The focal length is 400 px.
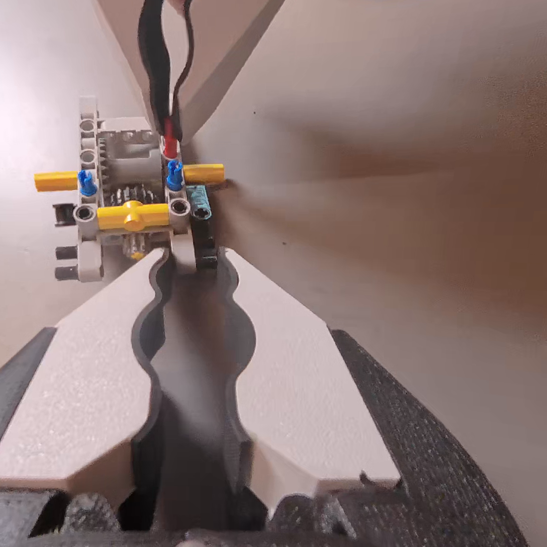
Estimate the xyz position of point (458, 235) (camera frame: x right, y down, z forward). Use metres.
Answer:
(0.064, -0.013, 0.164)

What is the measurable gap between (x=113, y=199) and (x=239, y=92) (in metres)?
0.08

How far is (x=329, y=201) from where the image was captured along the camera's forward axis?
16.6 cm

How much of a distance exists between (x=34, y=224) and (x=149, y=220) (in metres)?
0.06

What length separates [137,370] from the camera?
0.08 m

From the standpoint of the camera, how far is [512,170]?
17.4cm

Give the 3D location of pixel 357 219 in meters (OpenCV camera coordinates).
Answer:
(0.029, -0.020, 0.164)

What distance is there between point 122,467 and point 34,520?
15mm

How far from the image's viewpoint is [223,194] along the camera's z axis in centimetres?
16.5

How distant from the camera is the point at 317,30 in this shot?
0.639ft

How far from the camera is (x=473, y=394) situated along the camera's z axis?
0.14 meters

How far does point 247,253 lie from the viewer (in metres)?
0.16

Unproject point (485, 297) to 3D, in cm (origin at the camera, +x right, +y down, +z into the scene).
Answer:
(7.0, 0.9, 15.7)

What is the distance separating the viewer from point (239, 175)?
0.553ft

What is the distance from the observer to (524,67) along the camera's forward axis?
190 mm
